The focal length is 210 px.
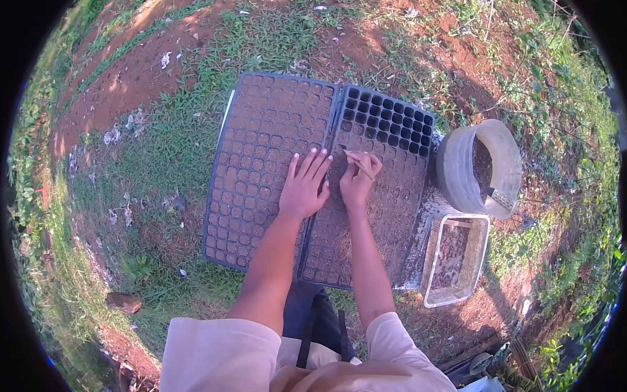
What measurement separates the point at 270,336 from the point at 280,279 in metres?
0.088

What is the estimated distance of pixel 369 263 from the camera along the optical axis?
1.268 feet

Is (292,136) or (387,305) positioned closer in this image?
(387,305)

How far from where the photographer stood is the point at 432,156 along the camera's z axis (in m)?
0.528

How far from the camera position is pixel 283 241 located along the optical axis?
0.323m

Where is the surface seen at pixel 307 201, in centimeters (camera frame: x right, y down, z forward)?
(-1.3, 1.1, 45.4)

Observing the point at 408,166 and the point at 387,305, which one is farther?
the point at 408,166

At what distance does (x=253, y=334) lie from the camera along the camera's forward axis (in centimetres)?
16.4

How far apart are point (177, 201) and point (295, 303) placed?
1.191 meters

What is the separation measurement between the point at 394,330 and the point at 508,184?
51.6cm

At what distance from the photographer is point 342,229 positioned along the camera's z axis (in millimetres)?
489

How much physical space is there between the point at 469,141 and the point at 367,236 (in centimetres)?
31.9

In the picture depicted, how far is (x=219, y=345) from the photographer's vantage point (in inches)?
5.75

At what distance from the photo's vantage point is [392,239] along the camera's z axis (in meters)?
0.497

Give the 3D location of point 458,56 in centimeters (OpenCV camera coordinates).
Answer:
(122.7, -120.2, 110.3)

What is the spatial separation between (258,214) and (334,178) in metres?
0.203

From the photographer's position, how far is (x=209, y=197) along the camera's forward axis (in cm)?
48.2

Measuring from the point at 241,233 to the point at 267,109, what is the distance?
12.50 inches

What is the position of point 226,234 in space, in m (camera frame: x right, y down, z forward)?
(-0.224, 0.098, 0.489)

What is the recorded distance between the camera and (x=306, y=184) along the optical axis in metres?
0.455

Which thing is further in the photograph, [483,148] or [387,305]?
[483,148]
